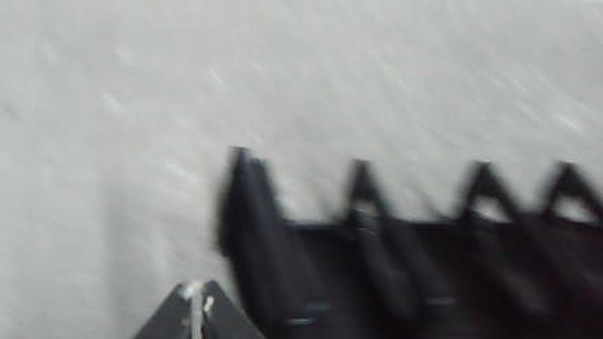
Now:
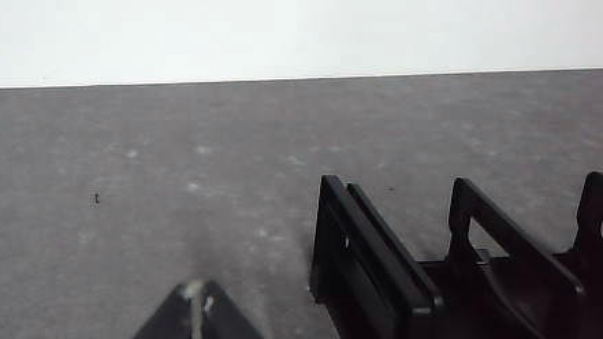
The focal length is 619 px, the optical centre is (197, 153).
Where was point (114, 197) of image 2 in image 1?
[29, 109]
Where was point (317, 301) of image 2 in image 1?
[223, 254]
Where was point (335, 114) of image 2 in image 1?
[265, 20]
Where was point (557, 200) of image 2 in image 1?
[450, 148]
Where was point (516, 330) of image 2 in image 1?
[383, 301]
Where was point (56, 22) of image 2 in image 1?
out of view
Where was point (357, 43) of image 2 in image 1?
out of view
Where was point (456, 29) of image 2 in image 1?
out of view
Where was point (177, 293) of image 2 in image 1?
on the gripper
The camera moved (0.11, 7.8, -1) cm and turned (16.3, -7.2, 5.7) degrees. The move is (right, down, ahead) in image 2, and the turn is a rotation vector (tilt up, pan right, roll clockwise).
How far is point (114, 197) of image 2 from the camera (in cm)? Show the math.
Same point in image 1: (29, 109)
Lens distortion: small
Corrected for the turn = (29, 109) rotated by (-16.3, 7.2, -5.7) degrees = (113, 299)
Disparity in y = 299 − 197 = 102 px
Pixels from centre = 299 − 153 = 146 px
Depth = (focal length × move down − pixels from centre × move ahead) / disparity = (619 × 7.8 − 146 × (-1)) / 102 = (4828.2 − (-146)) / 102 = 4974.2 / 102 = 48.8 cm
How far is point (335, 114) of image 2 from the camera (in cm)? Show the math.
Same point in image 1: (265, 20)
Lens distortion: small
Corrected for the turn = (265, 20) rotated by (-16.3, 7.2, -5.7) degrees = (338, 187)
Disparity in y = 187 − 114 = 73 px
Pixels from centre = 187 − 153 = 34 px
Depth = (focal length × move down − pixels from centre × move ahead) / disparity = (619 × 7.8 − 34 × (-1)) / 73 = (4828.2 − (-34)) / 73 = 4862.2 / 73 = 66.6 cm
